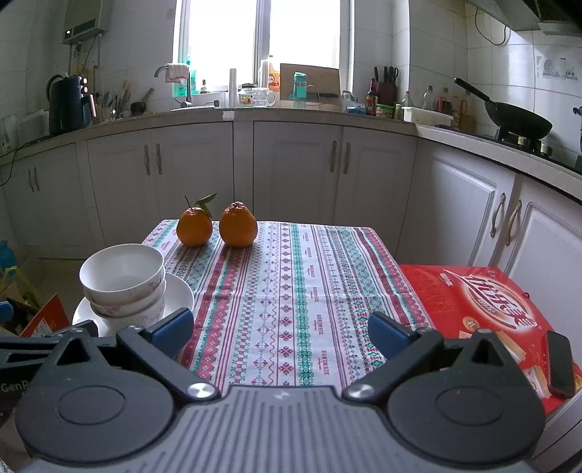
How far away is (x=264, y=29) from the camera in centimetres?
127.2

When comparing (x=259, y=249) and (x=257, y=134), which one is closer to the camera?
(x=259, y=249)

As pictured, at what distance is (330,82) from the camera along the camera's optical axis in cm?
135.0

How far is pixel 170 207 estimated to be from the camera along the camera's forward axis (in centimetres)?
119.8

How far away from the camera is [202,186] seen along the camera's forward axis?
1165 mm

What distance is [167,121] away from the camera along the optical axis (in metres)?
0.991

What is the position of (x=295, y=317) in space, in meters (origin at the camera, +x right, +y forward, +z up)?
(0.020, 0.395, -0.101)

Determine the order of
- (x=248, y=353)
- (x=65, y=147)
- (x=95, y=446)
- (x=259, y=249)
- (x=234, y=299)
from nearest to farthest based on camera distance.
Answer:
(x=95, y=446) → (x=248, y=353) → (x=234, y=299) → (x=259, y=249) → (x=65, y=147)

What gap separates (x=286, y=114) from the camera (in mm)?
1011

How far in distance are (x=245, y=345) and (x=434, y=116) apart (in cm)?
128.9

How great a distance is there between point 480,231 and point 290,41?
151.5 centimetres

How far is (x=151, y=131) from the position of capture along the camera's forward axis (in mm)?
1013

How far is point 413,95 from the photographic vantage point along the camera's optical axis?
3.836ft

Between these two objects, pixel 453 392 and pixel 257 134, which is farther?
pixel 257 134

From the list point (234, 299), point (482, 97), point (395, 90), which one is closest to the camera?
point (234, 299)

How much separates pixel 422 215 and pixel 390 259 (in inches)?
28.07

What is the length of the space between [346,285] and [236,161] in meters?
0.848

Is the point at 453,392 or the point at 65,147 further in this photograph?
the point at 65,147

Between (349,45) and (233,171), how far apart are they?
114.7 centimetres

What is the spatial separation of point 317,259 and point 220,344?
0.276 m

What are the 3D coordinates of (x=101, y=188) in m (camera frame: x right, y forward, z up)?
(-0.902, 1.110, 0.303)

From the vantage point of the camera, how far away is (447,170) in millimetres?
885

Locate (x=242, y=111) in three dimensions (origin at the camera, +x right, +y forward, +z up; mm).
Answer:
(-162, 999, 562)
